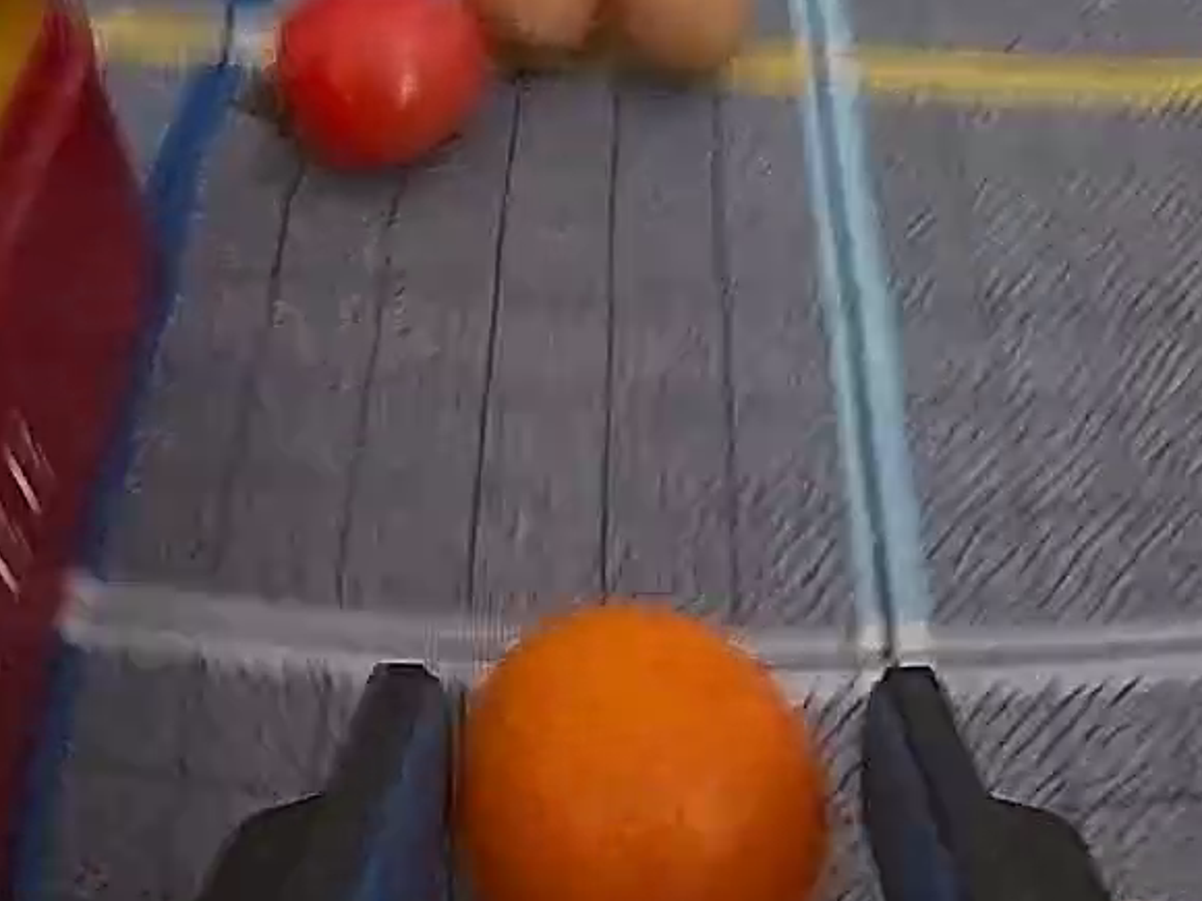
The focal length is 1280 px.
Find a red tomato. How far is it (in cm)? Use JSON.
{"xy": [378, 67], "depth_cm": 17.9}
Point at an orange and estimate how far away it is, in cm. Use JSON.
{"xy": [643, 833], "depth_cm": 10.6}
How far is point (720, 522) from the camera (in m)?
0.162
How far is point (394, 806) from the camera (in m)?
0.096
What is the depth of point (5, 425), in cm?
12.9
